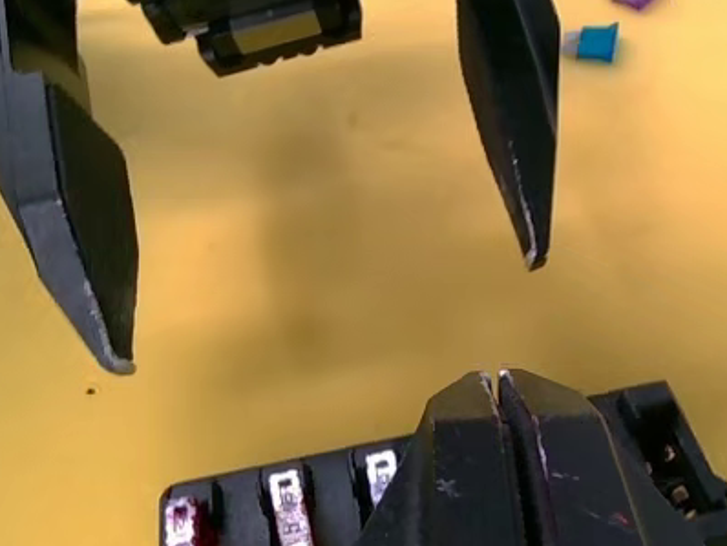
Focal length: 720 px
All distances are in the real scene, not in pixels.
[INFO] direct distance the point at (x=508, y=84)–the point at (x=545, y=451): 3 inches
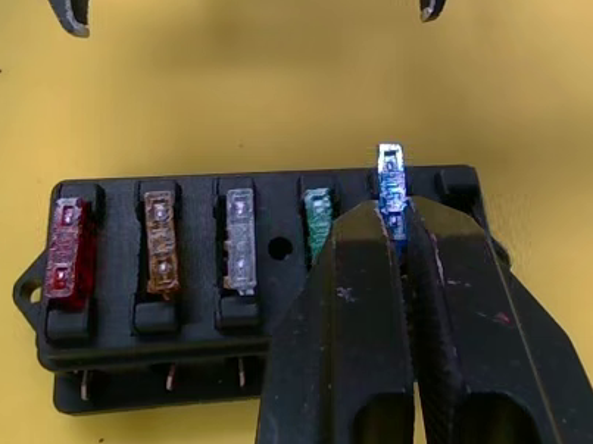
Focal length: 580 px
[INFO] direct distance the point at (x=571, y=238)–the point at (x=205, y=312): 3 inches
